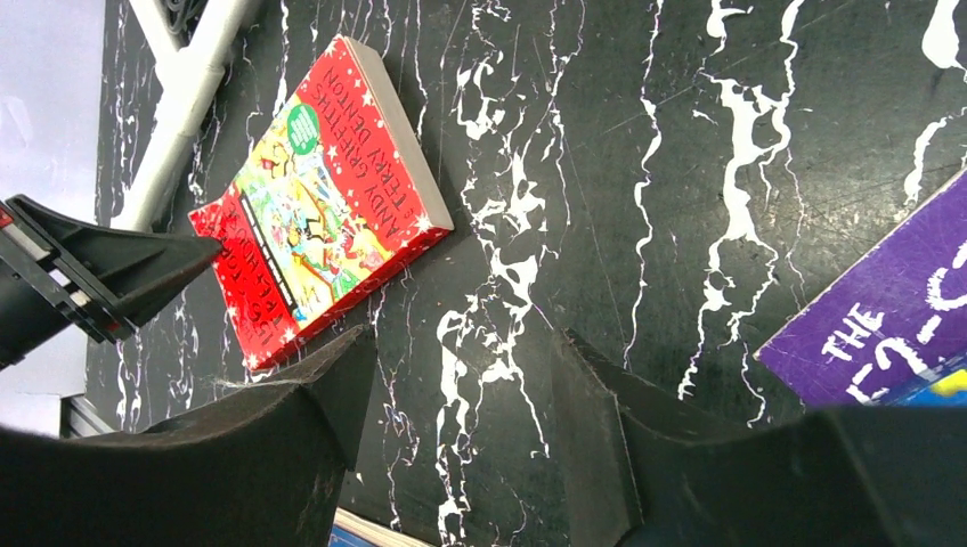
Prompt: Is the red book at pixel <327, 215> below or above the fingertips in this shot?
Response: Above.

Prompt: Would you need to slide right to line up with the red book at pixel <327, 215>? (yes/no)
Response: No.

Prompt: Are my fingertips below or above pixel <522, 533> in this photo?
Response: Above.

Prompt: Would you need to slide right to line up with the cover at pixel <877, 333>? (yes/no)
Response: Yes.

